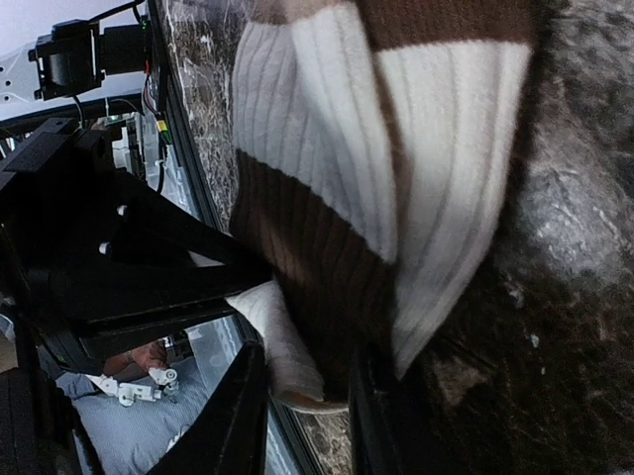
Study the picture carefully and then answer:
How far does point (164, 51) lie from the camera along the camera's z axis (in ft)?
0.971

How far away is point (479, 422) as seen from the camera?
0.061 metres

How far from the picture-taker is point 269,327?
0.364 feet

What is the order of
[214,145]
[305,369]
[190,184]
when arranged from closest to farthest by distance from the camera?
1. [305,369]
2. [214,145]
3. [190,184]

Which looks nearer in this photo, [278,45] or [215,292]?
[278,45]

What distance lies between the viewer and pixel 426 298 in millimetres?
68

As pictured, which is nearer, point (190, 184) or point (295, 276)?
point (295, 276)

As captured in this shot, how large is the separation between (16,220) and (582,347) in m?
0.142

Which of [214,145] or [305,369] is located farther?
[214,145]

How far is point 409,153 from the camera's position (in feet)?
0.207

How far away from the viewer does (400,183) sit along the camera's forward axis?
67 mm

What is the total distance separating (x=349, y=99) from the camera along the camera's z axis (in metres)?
0.071

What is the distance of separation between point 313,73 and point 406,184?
37 millimetres

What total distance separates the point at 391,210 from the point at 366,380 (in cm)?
3.6

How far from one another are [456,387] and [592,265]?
42 millimetres

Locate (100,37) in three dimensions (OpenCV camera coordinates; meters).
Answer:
(-0.239, -0.233, 0.295)

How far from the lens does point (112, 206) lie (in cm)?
11.5

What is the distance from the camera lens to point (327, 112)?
0.255 feet

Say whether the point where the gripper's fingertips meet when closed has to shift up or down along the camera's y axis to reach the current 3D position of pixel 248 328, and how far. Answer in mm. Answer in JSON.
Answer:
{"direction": "down", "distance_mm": 28}

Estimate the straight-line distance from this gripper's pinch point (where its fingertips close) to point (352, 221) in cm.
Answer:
3.6

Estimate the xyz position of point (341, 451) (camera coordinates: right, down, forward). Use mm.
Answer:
(15, 94, 129)

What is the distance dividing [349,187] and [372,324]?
0.114 ft

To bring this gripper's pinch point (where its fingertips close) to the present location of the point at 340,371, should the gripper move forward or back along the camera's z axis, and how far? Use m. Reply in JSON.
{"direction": "forward", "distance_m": 0.018}

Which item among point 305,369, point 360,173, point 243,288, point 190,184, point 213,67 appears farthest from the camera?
point 190,184

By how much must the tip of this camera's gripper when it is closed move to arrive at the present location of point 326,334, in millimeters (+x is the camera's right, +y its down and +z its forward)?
(5, 0, 23)

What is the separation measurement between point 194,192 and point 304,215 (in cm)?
19.5

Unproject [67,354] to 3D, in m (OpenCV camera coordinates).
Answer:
(-0.094, 0.046, 0.105)
